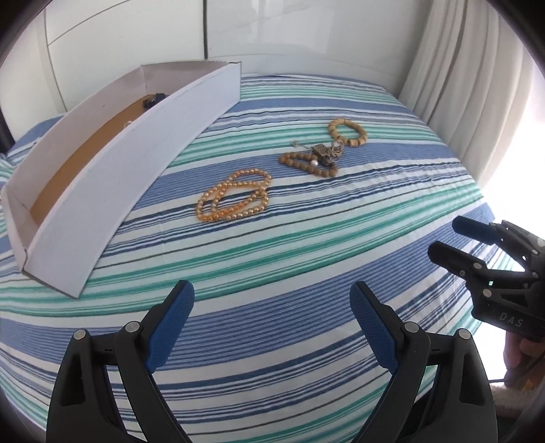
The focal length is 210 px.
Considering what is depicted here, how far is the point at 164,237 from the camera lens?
0.23 metres

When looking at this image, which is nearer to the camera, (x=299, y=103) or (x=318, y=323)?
(x=318, y=323)

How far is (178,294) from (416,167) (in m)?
0.44

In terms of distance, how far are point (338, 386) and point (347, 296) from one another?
101 mm

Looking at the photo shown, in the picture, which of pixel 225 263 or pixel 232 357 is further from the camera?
pixel 225 263

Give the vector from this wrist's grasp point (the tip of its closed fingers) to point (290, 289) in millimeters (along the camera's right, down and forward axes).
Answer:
(20, 31, 82)

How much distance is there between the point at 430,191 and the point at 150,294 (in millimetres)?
469

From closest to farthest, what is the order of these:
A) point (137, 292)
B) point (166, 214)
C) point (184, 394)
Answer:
point (184, 394)
point (137, 292)
point (166, 214)

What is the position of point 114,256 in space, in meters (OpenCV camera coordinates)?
(-0.199, 0.039, 0.211)

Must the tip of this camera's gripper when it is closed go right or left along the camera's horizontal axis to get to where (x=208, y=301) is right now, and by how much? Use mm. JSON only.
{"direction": "left", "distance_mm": 64}

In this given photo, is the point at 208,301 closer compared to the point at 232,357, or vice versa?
the point at 232,357

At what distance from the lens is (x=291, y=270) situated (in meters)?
0.22

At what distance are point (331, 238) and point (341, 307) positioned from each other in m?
0.09

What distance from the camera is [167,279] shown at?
0.677 feet

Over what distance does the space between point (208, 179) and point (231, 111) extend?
0.20 m

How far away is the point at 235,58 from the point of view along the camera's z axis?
0.46 m

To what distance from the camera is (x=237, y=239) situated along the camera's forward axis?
0.24m

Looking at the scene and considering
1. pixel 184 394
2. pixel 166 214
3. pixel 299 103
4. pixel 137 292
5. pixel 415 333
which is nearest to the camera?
pixel 415 333

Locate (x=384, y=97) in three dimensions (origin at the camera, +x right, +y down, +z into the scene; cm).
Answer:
(38.9, -43.7, 54.3)

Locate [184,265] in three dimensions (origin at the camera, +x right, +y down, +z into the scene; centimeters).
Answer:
(-9.6, 4.5, 21.7)

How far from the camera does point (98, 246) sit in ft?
0.66

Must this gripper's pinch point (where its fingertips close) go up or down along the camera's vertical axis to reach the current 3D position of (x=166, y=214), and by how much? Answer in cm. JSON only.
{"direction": "up", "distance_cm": 4.9}

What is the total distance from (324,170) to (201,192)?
0.589 ft

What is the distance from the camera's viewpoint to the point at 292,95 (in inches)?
17.74

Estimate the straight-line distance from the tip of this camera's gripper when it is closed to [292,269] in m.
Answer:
0.10

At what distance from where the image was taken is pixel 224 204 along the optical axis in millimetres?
259

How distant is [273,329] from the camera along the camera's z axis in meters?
0.19
